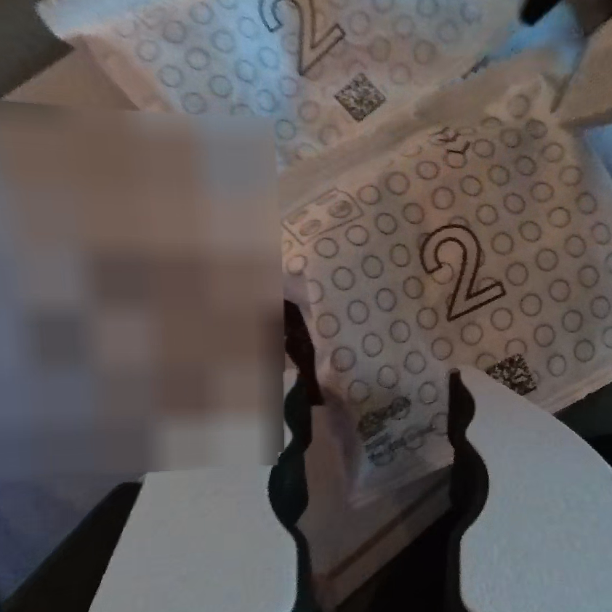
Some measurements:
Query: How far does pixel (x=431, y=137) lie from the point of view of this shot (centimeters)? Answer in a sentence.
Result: The depth of pixel (x=431, y=137) is 17.0 cm.
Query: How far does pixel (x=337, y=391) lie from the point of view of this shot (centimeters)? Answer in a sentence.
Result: The depth of pixel (x=337, y=391) is 14.4 cm.
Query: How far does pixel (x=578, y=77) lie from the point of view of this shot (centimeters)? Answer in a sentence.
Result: The depth of pixel (x=578, y=77) is 14.7 cm.
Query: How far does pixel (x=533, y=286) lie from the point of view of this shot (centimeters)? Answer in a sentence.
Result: The depth of pixel (x=533, y=286) is 15.4 cm.
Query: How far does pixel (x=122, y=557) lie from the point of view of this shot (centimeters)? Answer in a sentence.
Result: The depth of pixel (x=122, y=557) is 7.9 cm.
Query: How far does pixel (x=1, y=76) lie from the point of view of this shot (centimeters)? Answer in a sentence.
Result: The depth of pixel (x=1, y=76) is 20.4 cm.
